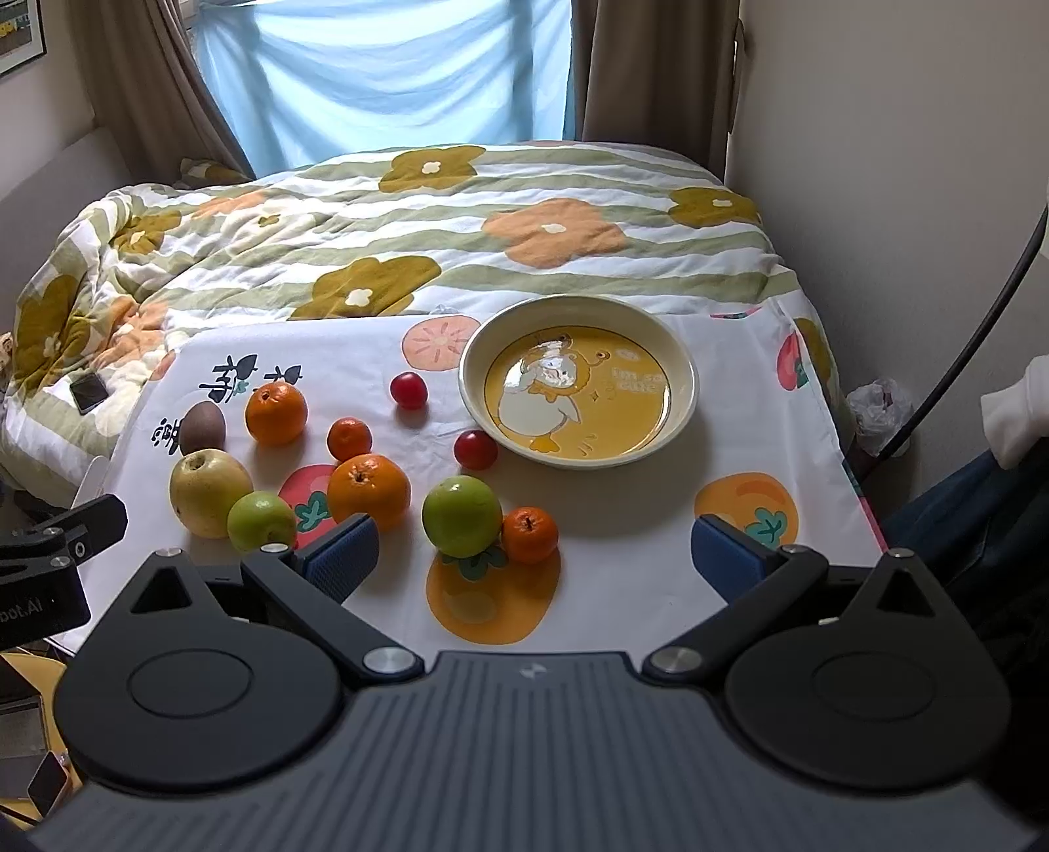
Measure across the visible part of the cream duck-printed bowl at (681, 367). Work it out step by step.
Physical span ≈ 19.7 cm
Edges: (459, 374), (697, 391)
Apparent span = √((697 - 459)² + (391 - 374)²) = 239 px
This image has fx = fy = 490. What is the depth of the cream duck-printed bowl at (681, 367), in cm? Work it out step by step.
Distance from the camera = focal length × physical span / apparent span = 490 × 19.7 / 239 = 40.4 cm
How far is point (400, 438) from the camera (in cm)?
40.0
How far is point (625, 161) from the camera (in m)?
1.18
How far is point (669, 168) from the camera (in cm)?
119.6
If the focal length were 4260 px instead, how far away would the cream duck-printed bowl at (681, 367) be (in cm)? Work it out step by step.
Distance from the camera = focal length × physical span / apparent span = 4260 × 19.7 / 239 = 351.1 cm
